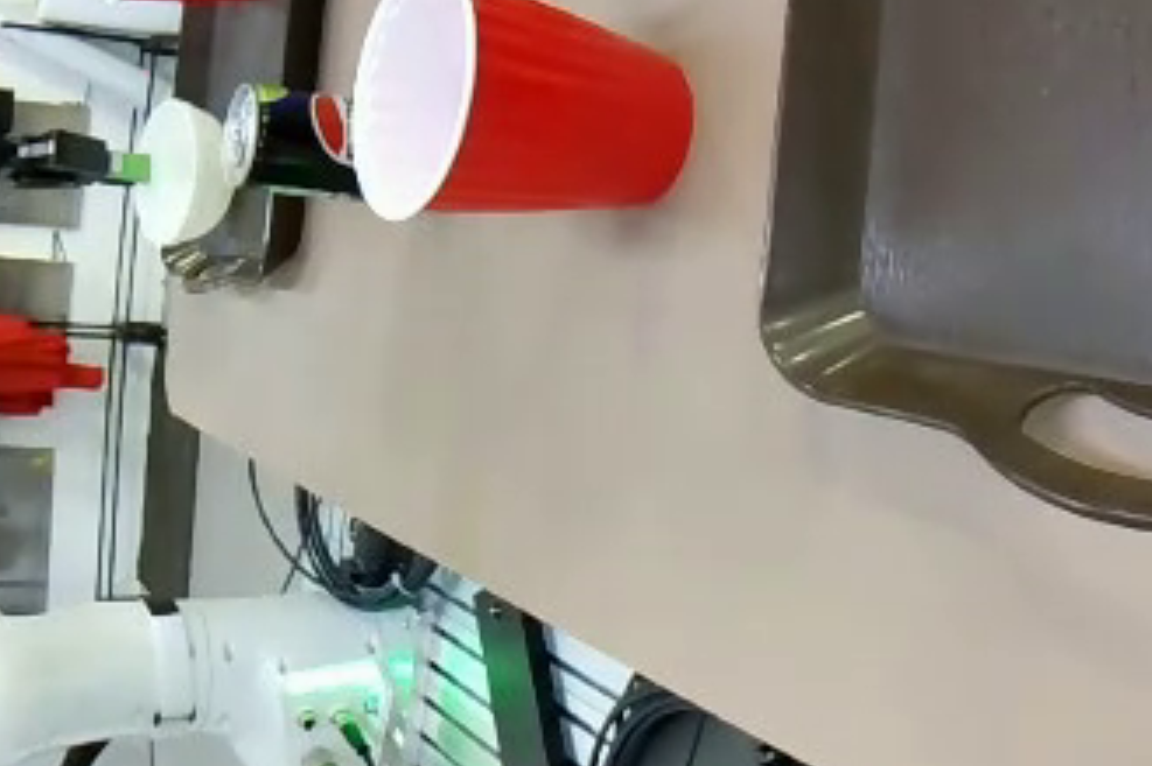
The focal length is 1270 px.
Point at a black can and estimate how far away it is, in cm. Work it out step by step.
Location: (285, 138)
Edge pixels: (288, 189), (299, 91)
Size in the image = √((299 − 288)² + (189 − 91)²) = 99 px
Actual size ≈ 4.8 cm
Distance = focal length × actual size ÷ size in the image = 1270 × 4.8 ÷ 99 = 61.6 cm
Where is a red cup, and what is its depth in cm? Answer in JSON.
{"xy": [502, 103], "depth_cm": 41.6}
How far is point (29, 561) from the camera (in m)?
4.23
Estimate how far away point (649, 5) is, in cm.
49.6
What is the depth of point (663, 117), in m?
0.46
